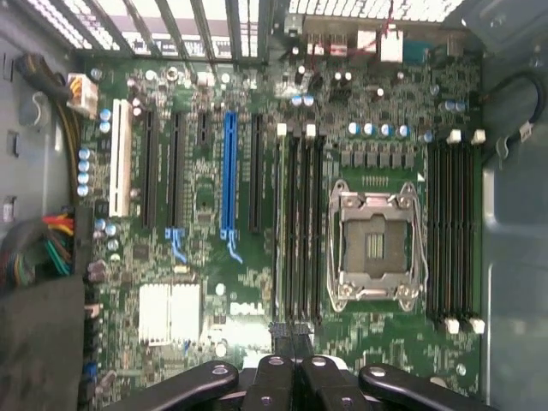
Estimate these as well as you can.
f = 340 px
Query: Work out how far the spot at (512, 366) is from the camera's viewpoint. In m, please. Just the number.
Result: 0.244
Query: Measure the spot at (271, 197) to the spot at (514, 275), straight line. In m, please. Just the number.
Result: 0.190
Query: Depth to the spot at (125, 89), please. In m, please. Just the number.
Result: 0.262
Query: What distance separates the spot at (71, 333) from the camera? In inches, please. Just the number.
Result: 8.6
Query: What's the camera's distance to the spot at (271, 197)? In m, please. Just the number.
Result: 0.267
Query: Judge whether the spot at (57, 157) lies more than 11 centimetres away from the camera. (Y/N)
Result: Y
